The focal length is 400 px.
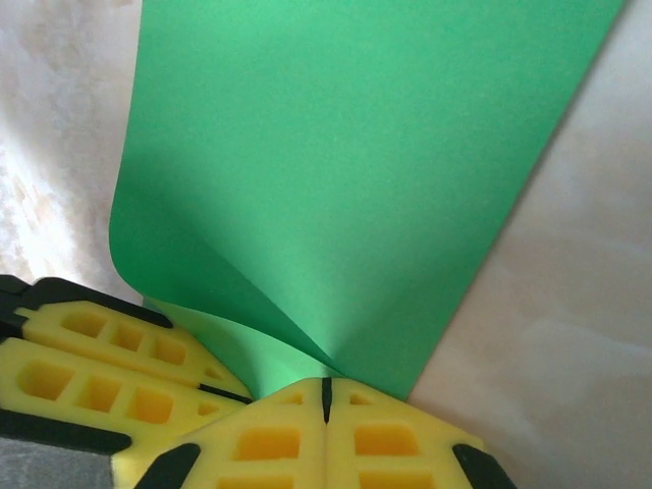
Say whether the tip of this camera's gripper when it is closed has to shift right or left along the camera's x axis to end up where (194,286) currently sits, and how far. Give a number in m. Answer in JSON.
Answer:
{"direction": "left", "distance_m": 0.040}

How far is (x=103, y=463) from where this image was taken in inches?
3.12

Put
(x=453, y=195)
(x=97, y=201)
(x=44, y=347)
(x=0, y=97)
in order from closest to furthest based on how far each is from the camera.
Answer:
1. (x=453, y=195)
2. (x=44, y=347)
3. (x=97, y=201)
4. (x=0, y=97)

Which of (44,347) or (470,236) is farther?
(44,347)

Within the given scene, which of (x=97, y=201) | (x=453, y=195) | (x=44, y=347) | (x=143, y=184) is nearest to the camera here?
(x=453, y=195)

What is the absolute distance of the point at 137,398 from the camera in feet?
0.317

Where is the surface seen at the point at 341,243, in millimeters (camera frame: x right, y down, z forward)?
(3, -1, 82)

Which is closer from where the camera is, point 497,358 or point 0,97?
point 497,358

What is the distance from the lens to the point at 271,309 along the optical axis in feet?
0.331

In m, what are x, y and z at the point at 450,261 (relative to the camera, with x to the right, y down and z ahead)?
(0.021, 0.002, 0.069)

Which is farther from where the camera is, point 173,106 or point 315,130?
point 173,106

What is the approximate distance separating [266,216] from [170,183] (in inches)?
1.54

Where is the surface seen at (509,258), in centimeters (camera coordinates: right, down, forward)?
(2.9, 0.1, 6.3)

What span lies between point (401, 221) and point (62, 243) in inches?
6.95

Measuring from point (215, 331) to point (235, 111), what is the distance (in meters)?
0.063

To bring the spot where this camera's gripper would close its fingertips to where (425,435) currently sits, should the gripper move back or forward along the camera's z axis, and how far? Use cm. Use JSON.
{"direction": "back", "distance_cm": 2.7}

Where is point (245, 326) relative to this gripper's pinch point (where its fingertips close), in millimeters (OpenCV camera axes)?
(-23, -14, 15)

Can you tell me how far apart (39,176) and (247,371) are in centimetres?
14.4

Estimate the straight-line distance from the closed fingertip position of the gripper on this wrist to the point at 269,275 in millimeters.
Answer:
33

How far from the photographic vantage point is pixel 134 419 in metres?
0.089

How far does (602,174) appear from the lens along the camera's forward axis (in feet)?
0.172

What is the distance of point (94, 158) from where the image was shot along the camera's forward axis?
14.2cm

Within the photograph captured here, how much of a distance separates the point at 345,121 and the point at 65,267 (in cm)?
17.6

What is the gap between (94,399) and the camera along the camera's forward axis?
94 mm

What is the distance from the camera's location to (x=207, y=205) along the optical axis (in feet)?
0.352

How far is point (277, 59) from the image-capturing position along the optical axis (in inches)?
3.17
